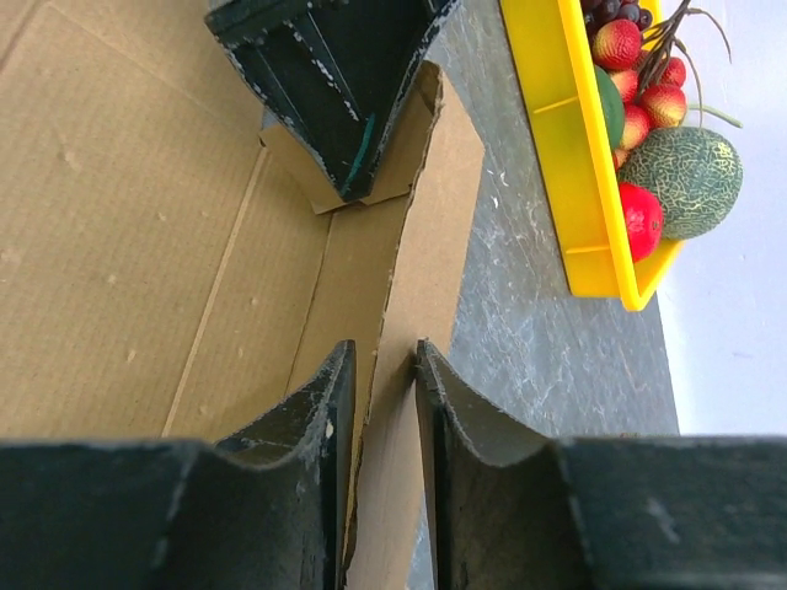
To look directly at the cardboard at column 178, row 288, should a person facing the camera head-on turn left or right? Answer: Right.
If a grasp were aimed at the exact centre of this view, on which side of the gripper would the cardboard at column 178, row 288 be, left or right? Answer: Left.
